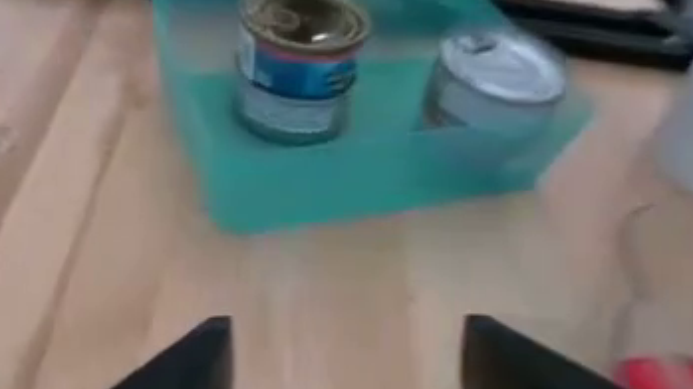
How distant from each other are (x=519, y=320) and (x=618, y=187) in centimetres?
16.1

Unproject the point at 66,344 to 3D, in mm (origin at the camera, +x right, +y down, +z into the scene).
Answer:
(-136, 72, 295)

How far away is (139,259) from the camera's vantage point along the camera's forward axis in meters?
0.342

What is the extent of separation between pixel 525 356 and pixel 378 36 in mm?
466

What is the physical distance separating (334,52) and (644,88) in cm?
31.7

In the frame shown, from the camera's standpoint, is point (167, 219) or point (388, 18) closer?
point (167, 219)

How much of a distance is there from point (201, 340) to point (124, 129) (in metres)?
0.358

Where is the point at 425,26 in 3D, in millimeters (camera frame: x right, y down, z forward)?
(62, -136, 543)

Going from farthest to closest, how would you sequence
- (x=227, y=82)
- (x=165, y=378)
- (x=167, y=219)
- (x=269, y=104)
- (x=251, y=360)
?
(x=227, y=82), (x=269, y=104), (x=167, y=219), (x=251, y=360), (x=165, y=378)

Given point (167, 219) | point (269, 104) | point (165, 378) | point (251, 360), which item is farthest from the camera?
point (269, 104)

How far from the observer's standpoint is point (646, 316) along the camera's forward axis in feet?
1.255

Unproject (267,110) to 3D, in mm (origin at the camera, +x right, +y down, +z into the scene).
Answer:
(-53, -55, 422)

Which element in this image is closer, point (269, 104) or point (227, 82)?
point (269, 104)

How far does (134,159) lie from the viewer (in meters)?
0.400

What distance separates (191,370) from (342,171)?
11.36 inches

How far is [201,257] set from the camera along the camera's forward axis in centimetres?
35.2

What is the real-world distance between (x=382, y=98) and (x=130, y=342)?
0.898 ft

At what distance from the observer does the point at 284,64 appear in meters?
0.403

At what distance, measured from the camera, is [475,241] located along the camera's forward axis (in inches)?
15.86

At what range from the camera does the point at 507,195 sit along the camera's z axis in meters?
0.441

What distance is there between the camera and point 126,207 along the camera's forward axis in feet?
1.209

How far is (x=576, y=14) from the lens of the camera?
63.3 cm

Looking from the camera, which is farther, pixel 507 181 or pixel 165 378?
pixel 507 181
